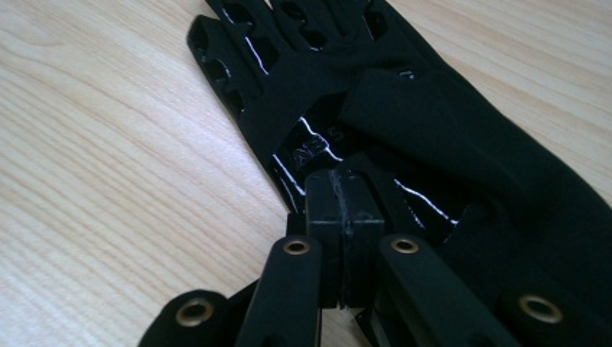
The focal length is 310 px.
Distance from camera: which is greater, point (484, 64) or the black glove at (462, 145)? Answer in JSON. -> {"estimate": "point (484, 64)"}
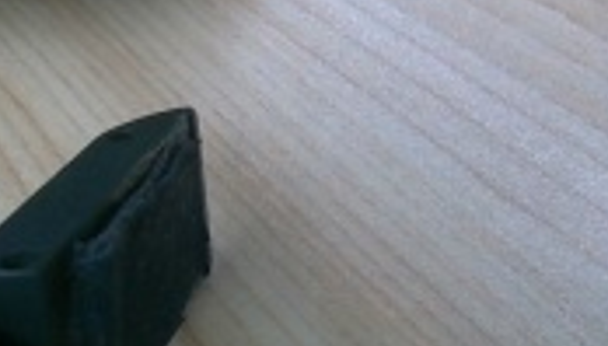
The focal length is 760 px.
Distance from camera: which is greater, point (85, 85) or point (473, 295)? Answer in JSON. -> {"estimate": "point (85, 85)"}
